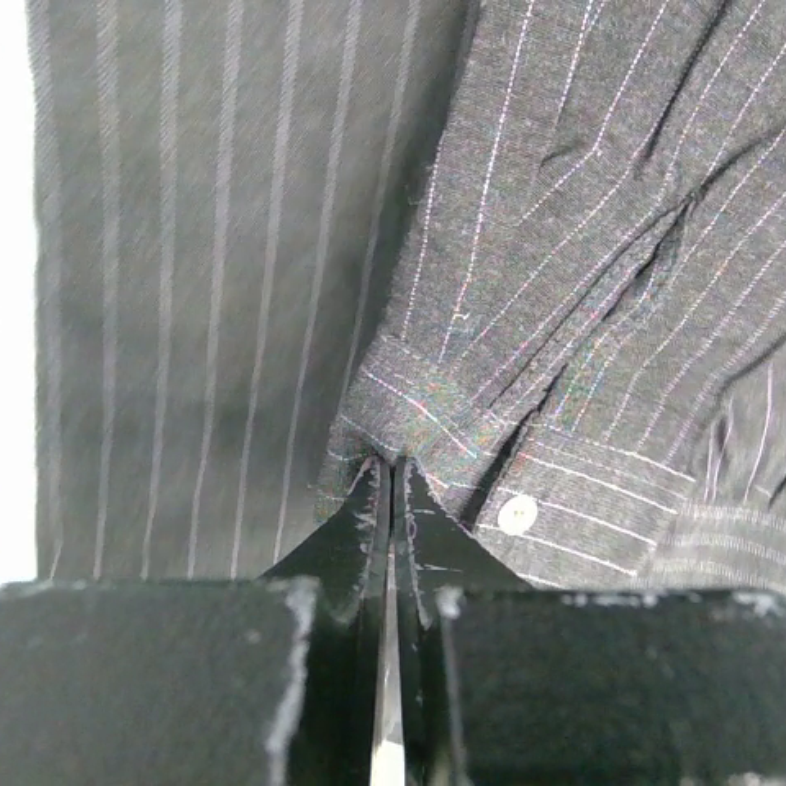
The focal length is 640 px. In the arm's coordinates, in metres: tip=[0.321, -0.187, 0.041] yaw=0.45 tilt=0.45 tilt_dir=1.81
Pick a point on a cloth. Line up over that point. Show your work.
Cloth: pixel (644, 307)
Where the gripper would land: (383, 426)
Error right in the picture ≈ 0.066 m
Error up in the picture ≈ 0.030 m
Picture right, in the arm's axes = (cos(yaw), sin(yaw)) = (cos(0.45), sin(0.45)) = (0.900, 0.435)
Picture up, in the arm's axes = (-sin(yaw), cos(yaw)) = (-0.435, 0.900)
Move = error right × picture right + error up × picture up = 0.066 × (0.900, 0.435) + 0.030 × (-0.435, 0.900) = (0.046, 0.056) m
Target = tip + move = (0.321, -0.187) + (0.046, 0.056) = (0.367, -0.131) m
Length of the move = √(0.046² + 0.056²) = 0.072 m
Lined up already (within 0.02 m)? 0.072 ≥ 0.02, so no
